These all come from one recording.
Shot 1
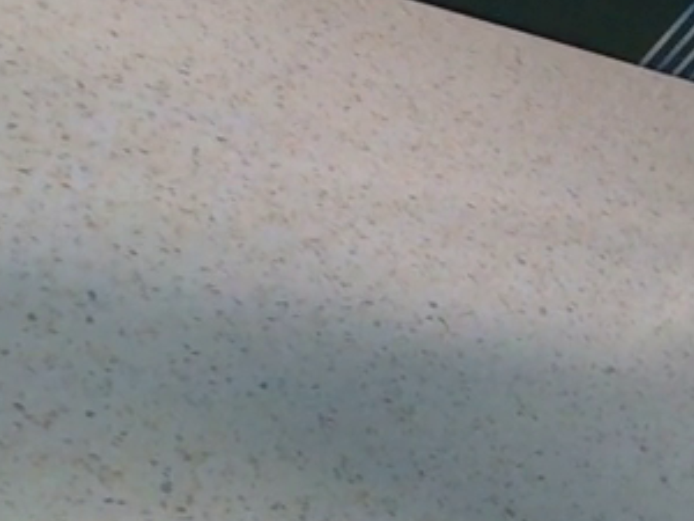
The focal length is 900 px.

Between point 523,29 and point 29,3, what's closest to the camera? Pretty sure it's point 29,3.
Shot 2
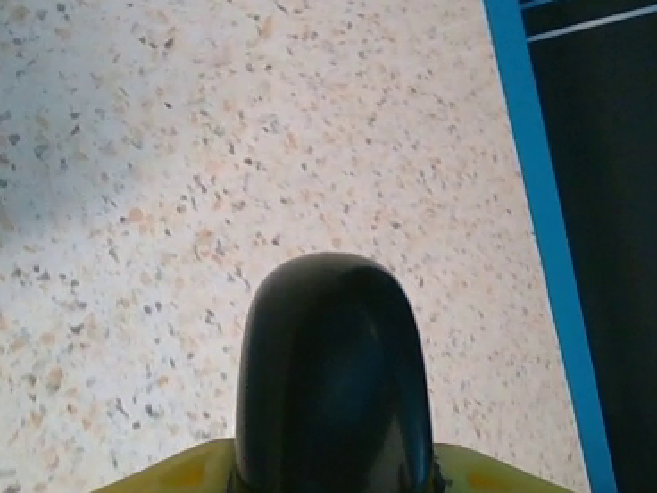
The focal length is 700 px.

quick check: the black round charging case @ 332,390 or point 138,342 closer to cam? The black round charging case @ 332,390 is nearer.
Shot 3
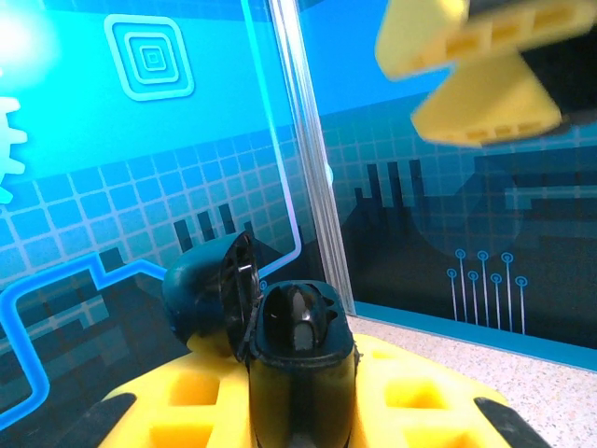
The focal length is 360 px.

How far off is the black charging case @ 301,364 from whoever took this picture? The depth is 6.0 centimeters.
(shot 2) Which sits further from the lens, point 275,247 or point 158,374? Farther: point 275,247
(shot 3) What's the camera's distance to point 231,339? Close to 6.6 centimeters.
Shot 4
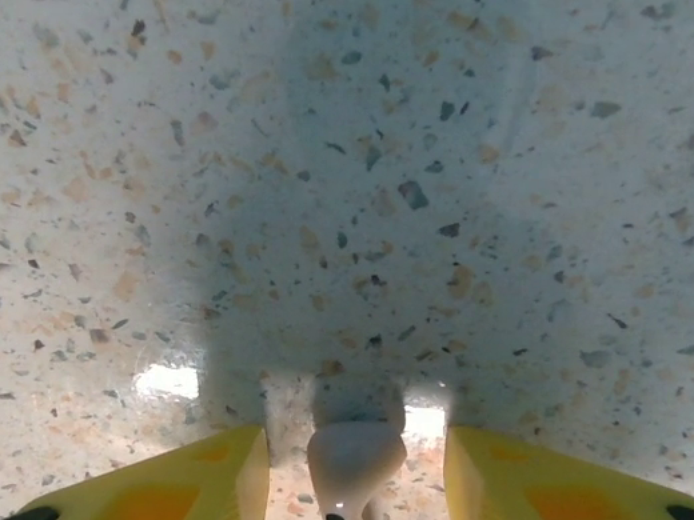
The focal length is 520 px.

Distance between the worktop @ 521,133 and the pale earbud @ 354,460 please Roughly 5.6 centimeters in a straight line.
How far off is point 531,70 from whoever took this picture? Approximately 7.0 centimeters.
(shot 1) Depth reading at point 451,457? That's 40.3 centimeters.
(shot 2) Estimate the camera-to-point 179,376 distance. Around 16.9 centimeters.
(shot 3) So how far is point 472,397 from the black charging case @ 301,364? Around 2.9 centimeters.
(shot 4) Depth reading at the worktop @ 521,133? Close to 7.3 centimeters.
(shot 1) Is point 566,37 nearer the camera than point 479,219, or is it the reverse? Point 479,219 is nearer the lens.
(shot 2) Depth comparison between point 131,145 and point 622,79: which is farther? Farther: point 622,79
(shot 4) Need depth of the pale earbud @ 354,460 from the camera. Approximately 8.3 centimeters.
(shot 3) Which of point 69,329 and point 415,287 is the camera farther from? Point 415,287 sits farther back.
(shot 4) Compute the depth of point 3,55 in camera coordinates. Around 7.4 centimeters.
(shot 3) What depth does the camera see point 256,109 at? 66.5 centimeters from the camera.
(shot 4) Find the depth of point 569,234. Approximately 7.7 centimeters.
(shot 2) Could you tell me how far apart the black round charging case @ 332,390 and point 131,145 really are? Best guess: 11.3 centimeters.
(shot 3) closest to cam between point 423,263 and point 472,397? The closer one is point 472,397.
